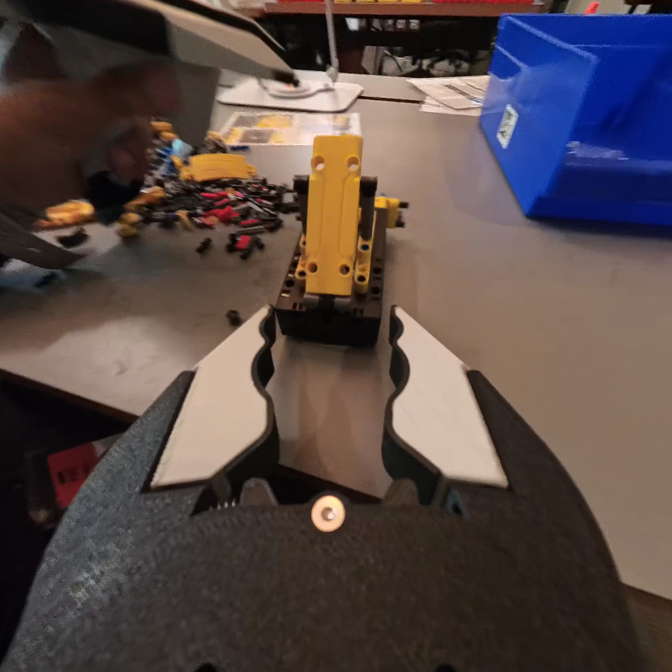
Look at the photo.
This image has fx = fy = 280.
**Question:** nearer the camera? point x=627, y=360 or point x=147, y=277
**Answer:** Should be point x=627, y=360.

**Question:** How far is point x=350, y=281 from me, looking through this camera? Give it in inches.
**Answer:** Its depth is about 5.4 inches.

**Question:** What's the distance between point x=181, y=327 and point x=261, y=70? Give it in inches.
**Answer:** It's about 6.0 inches.

